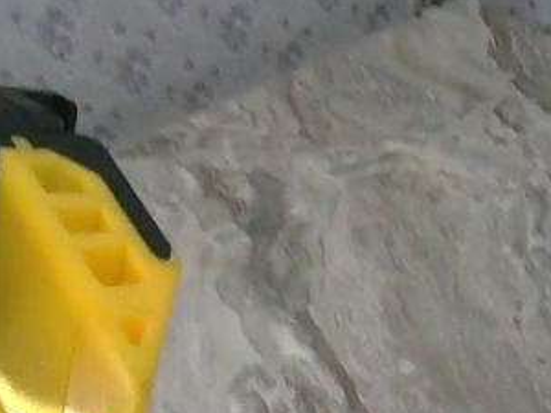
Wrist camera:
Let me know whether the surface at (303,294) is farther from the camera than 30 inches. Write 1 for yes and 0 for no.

0

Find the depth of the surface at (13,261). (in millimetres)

The camera is 139 millimetres from the surface at (13,261).

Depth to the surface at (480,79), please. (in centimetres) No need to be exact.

Depth: 68 centimetres.

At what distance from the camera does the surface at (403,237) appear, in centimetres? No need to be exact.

Roughly 55 centimetres.

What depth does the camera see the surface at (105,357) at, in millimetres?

I'd say 118 millimetres.

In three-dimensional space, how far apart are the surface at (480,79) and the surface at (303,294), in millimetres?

Around 296 millimetres, point to point.

